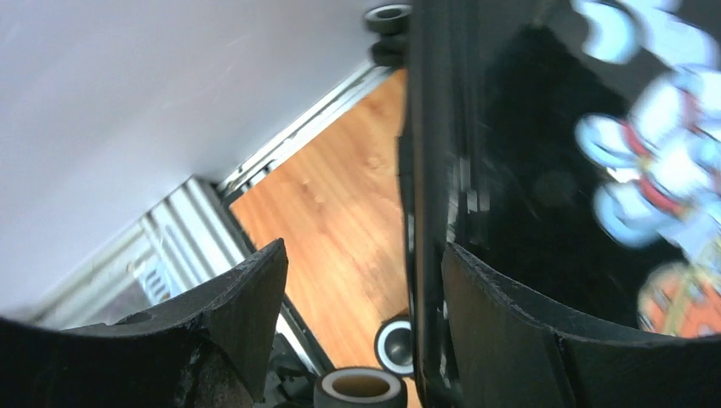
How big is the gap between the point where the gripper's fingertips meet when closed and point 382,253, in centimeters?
24.9

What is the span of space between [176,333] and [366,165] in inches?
13.94

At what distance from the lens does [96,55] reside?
25.1 cm

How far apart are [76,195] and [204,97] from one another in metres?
0.161

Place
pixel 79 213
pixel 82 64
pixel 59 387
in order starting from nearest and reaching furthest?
pixel 59 387 → pixel 82 64 → pixel 79 213

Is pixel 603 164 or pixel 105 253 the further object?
pixel 105 253

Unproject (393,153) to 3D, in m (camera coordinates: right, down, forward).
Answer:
(0.029, -0.060, 0.404)

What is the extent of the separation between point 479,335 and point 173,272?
1.418 feet

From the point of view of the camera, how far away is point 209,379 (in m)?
0.075

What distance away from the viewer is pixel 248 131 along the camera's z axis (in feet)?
1.428

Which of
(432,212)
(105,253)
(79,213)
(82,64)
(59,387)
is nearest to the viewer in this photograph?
(59,387)

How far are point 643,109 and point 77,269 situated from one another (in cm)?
59.2

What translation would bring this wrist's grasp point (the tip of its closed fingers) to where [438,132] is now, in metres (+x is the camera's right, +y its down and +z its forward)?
(0.033, -0.051, 0.013)

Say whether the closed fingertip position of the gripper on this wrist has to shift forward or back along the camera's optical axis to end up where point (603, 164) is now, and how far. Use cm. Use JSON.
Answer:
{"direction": "forward", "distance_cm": 2.1}

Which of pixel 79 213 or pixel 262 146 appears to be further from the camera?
pixel 262 146

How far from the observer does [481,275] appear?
0.352 feet

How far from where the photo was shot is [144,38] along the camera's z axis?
261 mm

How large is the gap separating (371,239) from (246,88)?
0.664 ft

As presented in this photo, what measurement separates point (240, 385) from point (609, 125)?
185 millimetres

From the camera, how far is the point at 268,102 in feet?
1.349

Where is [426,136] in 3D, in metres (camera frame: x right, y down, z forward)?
(0.026, -0.032, 0.163)

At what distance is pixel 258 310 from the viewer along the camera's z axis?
109mm

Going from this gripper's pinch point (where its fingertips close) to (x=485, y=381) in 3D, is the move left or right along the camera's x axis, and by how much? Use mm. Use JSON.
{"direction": "right", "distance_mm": 33}

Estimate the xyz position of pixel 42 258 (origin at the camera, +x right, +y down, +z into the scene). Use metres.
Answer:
(-0.364, 0.057, 0.407)

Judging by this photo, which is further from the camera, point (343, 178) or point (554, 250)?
point (343, 178)

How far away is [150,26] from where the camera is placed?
0.842ft

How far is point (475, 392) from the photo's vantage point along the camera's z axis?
0.105 metres
